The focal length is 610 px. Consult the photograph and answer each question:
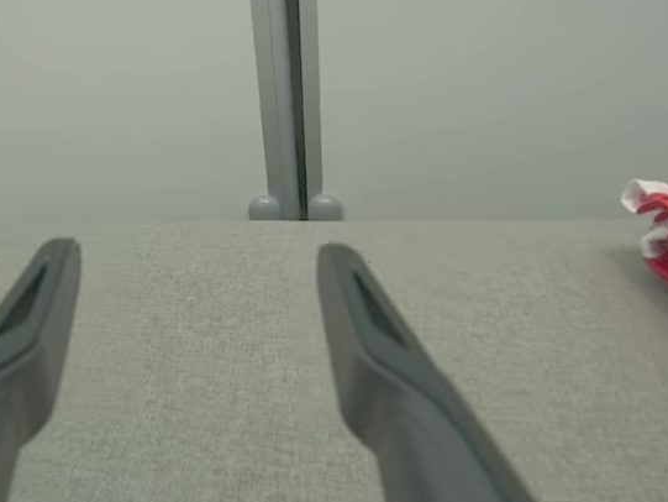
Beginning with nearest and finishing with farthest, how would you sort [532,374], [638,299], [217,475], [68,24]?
[217,475], [532,374], [638,299], [68,24]

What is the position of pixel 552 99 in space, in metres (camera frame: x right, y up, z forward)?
(0.210, 0.150, 0.636)

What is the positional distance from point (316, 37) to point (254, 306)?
1.261 feet

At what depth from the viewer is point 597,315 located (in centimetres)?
31.9

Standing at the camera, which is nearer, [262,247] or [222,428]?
[222,428]

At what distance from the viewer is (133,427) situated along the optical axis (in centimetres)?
24.4

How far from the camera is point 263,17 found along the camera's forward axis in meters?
0.609

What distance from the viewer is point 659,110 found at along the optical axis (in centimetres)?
63.7

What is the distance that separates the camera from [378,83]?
63.6 cm

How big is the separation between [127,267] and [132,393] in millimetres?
123

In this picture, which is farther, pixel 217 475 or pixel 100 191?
pixel 100 191

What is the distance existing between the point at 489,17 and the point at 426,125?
117 mm

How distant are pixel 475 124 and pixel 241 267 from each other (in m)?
0.378

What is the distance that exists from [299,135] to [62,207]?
320 millimetres

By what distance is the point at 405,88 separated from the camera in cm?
63.7

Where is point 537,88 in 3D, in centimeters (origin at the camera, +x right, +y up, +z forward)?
(19.5, 16.0, 63.1)

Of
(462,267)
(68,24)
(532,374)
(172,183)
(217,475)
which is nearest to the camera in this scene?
(217,475)

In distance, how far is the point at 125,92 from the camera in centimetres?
64.7

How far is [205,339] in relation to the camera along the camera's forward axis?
0.294 m

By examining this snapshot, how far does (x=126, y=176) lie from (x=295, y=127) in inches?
8.41

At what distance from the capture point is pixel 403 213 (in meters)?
0.709

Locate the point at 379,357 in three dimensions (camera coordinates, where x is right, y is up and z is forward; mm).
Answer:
(6, -14, 85)

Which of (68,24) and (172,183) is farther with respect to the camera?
(172,183)
